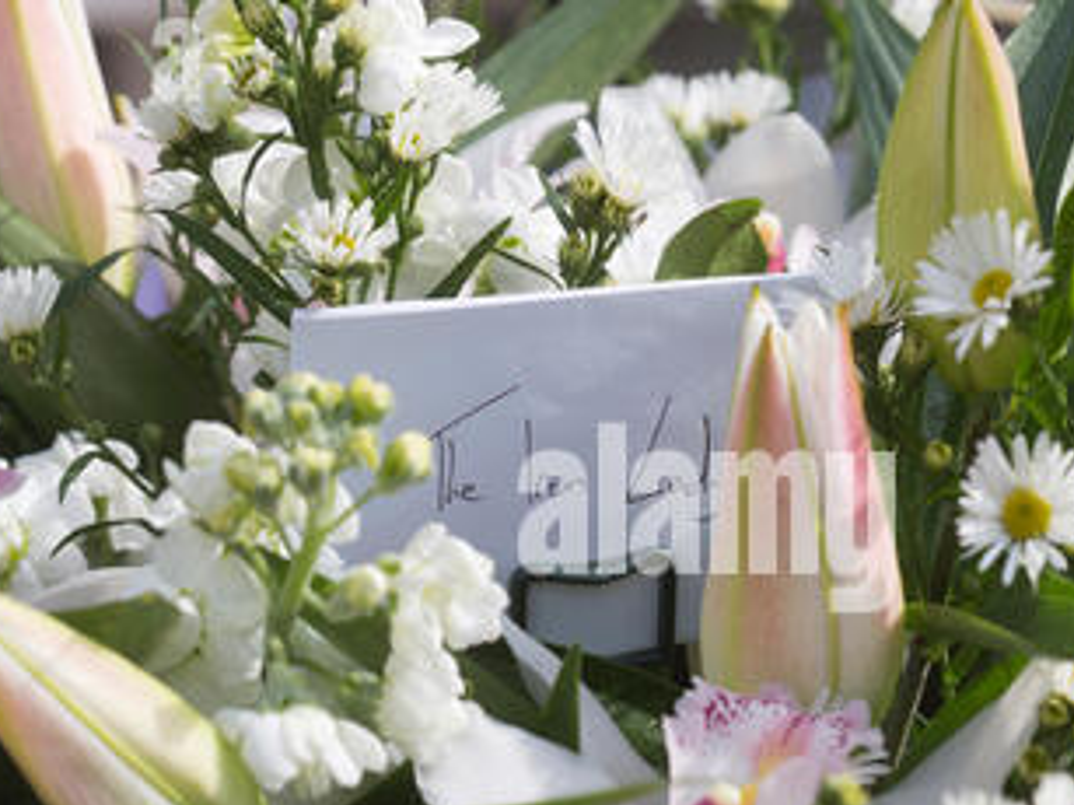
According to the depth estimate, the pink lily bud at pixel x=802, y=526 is 60.5 centimeters from the camera.
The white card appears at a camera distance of 68.8 centimeters.
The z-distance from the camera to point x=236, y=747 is 56.9 centimeters.
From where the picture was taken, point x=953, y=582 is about 66.5 centimeters away.
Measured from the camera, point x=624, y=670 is 67.8 centimeters away.
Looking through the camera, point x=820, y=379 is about 59.7 centimeters away.
